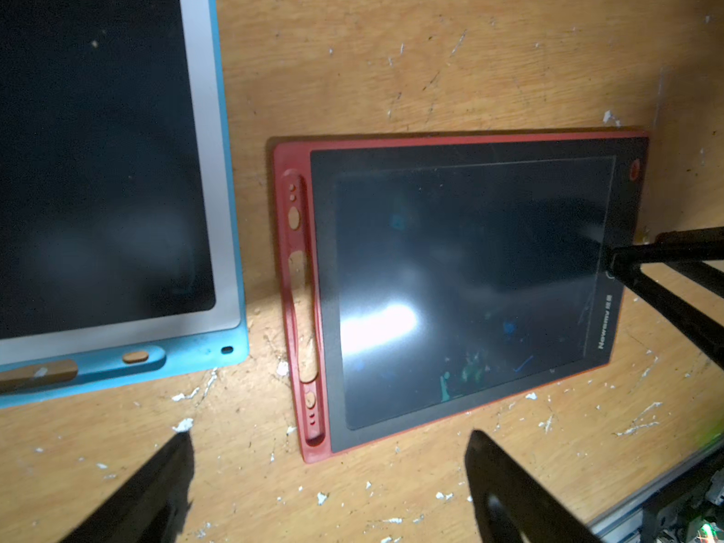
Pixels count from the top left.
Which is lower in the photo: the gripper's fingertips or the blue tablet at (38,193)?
The gripper's fingertips
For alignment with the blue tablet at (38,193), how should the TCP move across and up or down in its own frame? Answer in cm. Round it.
9 centimetres left; 6 centimetres up
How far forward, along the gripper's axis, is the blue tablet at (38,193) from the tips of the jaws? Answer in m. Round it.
Approximately 0.04 metres
